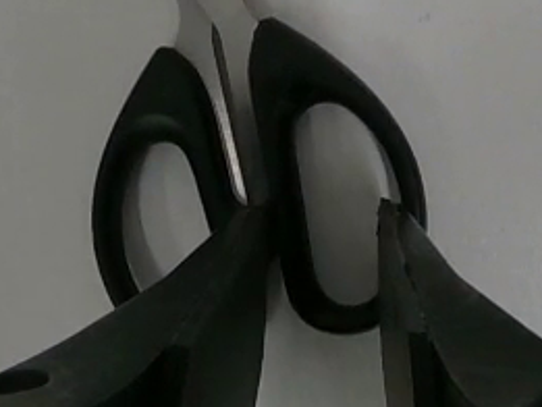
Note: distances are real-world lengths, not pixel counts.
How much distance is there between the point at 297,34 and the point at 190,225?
4.4 cm

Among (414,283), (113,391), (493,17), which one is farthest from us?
(493,17)

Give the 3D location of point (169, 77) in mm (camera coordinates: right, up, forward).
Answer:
(-20, 25, 165)

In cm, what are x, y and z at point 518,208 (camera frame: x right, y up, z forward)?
(4.8, -0.1, 15.6)

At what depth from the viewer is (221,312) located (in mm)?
103

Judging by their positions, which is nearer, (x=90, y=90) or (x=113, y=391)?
(x=113, y=391)

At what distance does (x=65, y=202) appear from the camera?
0.175 m

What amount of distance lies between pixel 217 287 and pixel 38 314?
0.083 meters

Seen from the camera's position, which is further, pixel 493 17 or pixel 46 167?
pixel 46 167

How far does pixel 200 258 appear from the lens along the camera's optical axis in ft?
0.386

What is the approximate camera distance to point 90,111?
17.3 cm

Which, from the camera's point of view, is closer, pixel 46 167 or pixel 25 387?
pixel 25 387

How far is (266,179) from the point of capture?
162 mm

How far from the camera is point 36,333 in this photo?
177 millimetres

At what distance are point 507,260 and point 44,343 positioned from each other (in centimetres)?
9.5

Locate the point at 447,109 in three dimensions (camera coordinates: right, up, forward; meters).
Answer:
(0.035, 0.019, 0.158)

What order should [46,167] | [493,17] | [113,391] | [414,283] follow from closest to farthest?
[113,391], [414,283], [493,17], [46,167]

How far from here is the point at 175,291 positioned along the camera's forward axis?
104mm

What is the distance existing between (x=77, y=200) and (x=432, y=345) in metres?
0.107

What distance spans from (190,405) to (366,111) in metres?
0.085

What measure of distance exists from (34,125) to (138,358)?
0.339 ft

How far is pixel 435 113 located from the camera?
6.23 inches

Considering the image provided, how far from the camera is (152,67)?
0.166 metres
